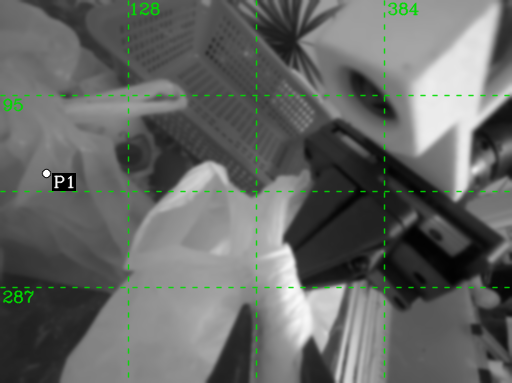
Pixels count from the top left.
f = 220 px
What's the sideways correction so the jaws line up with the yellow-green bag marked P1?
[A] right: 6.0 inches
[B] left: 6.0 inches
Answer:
[B] left: 6.0 inches
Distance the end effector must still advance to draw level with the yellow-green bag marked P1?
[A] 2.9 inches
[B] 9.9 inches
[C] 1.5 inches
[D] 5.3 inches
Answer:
[A] 2.9 inches
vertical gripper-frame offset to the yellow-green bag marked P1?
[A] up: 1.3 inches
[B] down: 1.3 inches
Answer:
[A] up: 1.3 inches
